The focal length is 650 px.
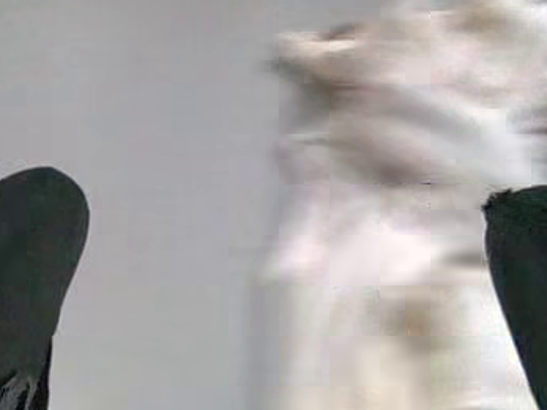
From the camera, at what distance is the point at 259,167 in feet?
1.224

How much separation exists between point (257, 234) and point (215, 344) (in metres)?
0.078

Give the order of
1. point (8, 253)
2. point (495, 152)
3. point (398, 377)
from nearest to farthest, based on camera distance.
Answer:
1. point (8, 253)
2. point (398, 377)
3. point (495, 152)

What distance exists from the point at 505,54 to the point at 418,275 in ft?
0.570

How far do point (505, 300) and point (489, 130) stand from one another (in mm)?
232

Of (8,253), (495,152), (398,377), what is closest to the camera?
(8,253)

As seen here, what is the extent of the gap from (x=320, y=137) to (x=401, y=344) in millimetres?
178

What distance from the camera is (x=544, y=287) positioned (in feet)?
0.288

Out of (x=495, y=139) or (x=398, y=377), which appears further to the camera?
(x=495, y=139)

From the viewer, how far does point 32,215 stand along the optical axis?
80mm

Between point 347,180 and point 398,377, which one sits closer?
point 398,377

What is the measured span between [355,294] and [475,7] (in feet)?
0.749

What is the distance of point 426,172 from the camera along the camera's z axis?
1.040ft

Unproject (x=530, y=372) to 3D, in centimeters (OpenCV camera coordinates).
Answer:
(3.5, 2.3, 9.2)

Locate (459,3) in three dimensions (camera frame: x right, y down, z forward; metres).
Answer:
(0.119, -0.129, 0.411)

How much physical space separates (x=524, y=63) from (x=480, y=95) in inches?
2.11

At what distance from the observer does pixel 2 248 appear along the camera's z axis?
7.2 centimetres

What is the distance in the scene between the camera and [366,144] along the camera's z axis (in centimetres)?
34.7

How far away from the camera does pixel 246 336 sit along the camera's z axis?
26.1 centimetres

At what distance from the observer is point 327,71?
458 mm

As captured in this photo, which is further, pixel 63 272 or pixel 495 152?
pixel 495 152

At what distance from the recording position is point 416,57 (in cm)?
36.2

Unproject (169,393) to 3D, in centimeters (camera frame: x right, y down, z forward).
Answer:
(-3.7, 6.7, 23.2)
